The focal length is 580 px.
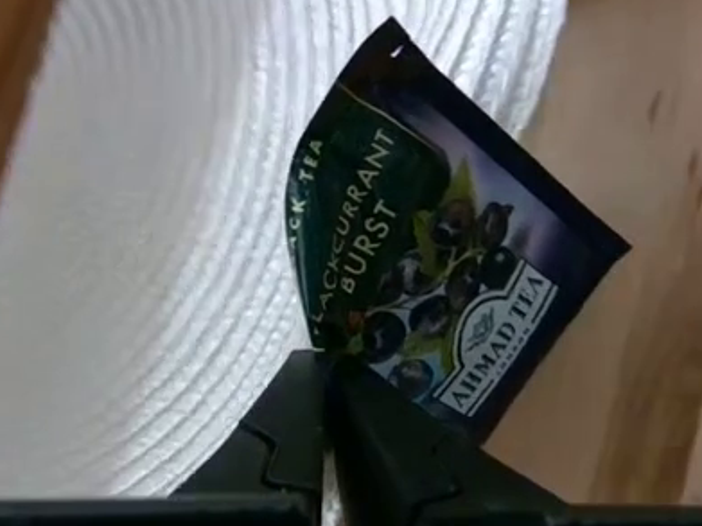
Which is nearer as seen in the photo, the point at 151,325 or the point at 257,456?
the point at 257,456

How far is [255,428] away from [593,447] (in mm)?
90

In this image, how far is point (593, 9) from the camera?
145 mm

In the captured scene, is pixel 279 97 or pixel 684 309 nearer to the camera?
pixel 684 309

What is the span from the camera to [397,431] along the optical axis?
0.246ft

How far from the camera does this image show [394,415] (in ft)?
0.262

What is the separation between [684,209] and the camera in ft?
0.443

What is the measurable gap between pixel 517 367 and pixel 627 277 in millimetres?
38

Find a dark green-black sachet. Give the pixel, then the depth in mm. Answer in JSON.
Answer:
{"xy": [453, 264], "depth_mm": 108}

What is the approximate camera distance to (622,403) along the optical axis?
13.2cm

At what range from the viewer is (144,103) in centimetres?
16.4

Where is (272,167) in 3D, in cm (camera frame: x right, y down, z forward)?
(-2.1, -2.5, 15.5)

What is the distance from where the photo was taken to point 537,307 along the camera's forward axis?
11.6 centimetres

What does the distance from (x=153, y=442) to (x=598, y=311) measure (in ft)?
0.376

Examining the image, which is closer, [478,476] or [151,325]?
[478,476]

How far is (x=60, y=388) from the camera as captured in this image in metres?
0.156

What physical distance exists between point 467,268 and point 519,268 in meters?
0.011

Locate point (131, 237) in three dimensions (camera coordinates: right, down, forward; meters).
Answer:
(-0.062, -0.007, 0.159)
